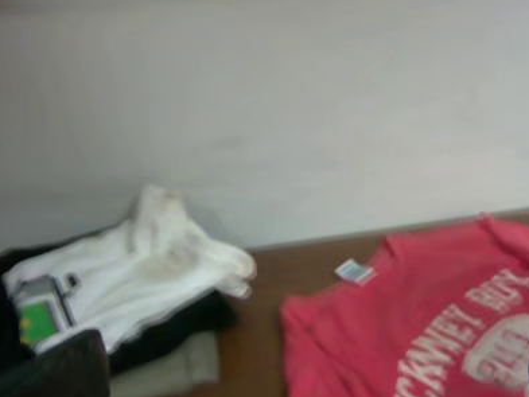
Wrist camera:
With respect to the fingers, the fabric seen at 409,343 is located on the right.
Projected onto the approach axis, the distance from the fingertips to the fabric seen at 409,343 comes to 0.270 meters.
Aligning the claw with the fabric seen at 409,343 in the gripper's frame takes 0.090 meters right and 0.266 meters down.
